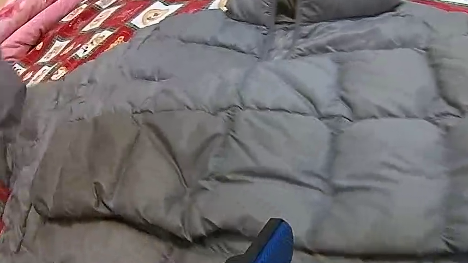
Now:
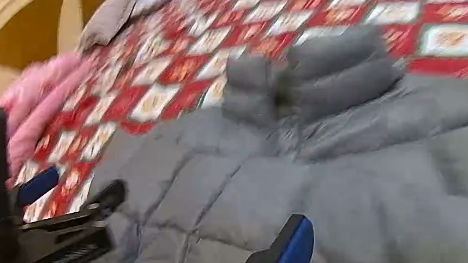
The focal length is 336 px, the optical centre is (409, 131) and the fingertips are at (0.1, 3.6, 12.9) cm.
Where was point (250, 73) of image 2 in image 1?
out of view
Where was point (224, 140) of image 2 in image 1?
[220, 33]
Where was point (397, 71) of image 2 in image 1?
out of view
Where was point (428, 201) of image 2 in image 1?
[413, 93]
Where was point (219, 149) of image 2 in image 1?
[213, 40]
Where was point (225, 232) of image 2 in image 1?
[202, 102]
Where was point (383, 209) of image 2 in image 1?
[367, 93]
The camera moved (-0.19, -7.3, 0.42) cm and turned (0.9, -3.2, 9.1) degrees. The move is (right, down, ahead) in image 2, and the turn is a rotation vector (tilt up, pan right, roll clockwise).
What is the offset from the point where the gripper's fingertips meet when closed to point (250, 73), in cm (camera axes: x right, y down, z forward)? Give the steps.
Match in image 1: out of view, so can't triangulate
Estimated depth ≈ 30.3 cm
Right of the camera ≈ -15.8 cm
Down from the camera ≈ -5.7 cm
From the fingertips = (right, down, depth) - fingertips = (-15.8, -5.7, 30.3) - (0.1, 3.6, 12.9) = (-15.9, -9.3, 17.4) cm
Is that point where the fingertips would close? no
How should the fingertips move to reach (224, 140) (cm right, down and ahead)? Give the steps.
Match in image 1: (220, 33)
Lens distortion: too large to triangulate
Estimated depth ≈ 29.6 cm
Right of the camera ≈ -18.2 cm
Down from the camera ≈ 0.9 cm
From the fingertips = (right, down, depth) - fingertips = (-18.2, 0.9, 29.6) - (0.1, 3.6, 12.9) = (-18.3, -2.7, 16.7) cm
Is that point where the fingertips would close? no
